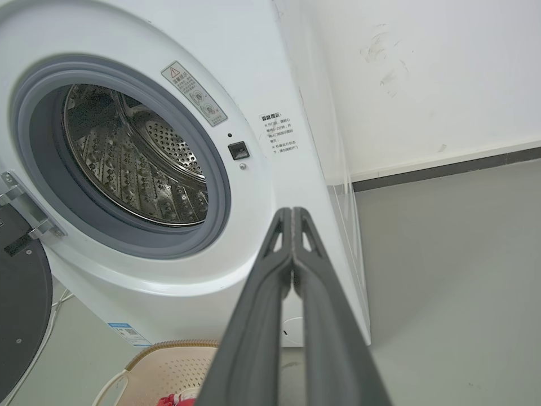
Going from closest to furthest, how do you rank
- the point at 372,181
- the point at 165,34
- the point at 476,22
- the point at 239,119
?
1. the point at 165,34
2. the point at 239,119
3. the point at 476,22
4. the point at 372,181

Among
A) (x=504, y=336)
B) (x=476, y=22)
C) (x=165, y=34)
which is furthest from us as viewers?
(x=476, y=22)

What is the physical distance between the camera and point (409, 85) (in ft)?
2.57

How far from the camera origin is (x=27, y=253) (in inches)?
19.28

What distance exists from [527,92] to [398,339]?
779 millimetres

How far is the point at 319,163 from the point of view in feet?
1.08

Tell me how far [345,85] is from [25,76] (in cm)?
74.4

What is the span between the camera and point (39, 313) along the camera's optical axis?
1.662ft

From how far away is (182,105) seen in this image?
1.114 ft

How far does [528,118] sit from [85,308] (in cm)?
160.9

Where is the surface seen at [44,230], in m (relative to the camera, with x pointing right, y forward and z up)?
(-0.406, 0.511, -0.049)

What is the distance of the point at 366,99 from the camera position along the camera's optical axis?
32.91 inches

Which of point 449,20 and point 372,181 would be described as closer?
point 449,20

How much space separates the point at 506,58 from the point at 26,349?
1267 mm

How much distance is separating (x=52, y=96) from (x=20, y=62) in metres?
0.07

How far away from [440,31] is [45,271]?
1054 mm

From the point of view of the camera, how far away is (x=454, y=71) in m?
0.73

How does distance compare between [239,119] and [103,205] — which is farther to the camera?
[103,205]

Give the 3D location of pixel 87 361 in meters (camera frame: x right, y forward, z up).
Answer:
(-0.539, 0.827, -0.467)

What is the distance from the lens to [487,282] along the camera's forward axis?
582 millimetres

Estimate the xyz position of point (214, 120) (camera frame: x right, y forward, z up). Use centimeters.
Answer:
(-6.8, 34.2, 10.1)

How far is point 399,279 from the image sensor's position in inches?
26.55

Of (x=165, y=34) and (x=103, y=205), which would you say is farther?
(x=103, y=205)
